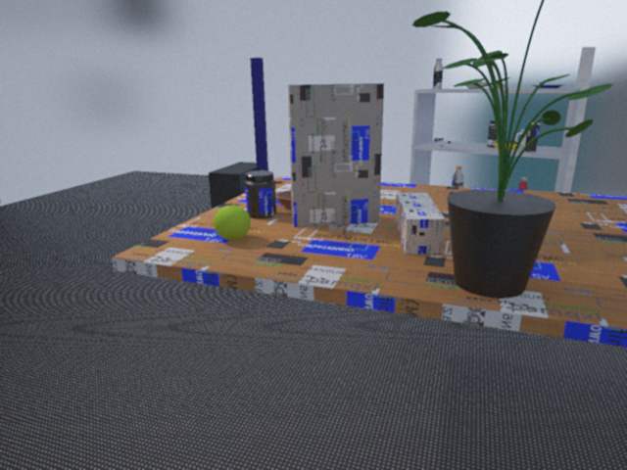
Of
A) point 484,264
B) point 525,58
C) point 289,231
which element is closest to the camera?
point 525,58

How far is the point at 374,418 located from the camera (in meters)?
1.695

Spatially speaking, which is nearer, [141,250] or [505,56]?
[505,56]

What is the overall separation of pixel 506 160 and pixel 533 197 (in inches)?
3.48

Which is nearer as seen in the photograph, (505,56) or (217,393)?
(505,56)

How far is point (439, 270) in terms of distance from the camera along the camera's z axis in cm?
75.1

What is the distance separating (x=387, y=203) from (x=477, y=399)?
1.073 meters

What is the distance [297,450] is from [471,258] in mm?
1196

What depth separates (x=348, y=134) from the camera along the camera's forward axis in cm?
93.8

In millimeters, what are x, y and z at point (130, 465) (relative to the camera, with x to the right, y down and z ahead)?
(-621, 784, 1502)

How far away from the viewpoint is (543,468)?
4.806 ft

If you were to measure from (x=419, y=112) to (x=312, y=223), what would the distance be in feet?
5.335

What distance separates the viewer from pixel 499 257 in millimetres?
620

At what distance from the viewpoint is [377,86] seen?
913 millimetres

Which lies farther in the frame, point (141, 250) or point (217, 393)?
point (217, 393)

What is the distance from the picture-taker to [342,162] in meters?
0.955

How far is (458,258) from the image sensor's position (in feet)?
2.201

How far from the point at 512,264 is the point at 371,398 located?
1.337m

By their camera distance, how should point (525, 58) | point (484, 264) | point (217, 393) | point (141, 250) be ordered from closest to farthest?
1. point (525, 58)
2. point (484, 264)
3. point (141, 250)
4. point (217, 393)

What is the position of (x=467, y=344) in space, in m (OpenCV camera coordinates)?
(0.755, 0.535, 2.164)

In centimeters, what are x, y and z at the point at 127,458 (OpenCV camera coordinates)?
(-64.2, 77.5, 153.0)

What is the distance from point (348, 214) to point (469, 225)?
39.9 centimetres

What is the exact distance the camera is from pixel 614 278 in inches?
27.97
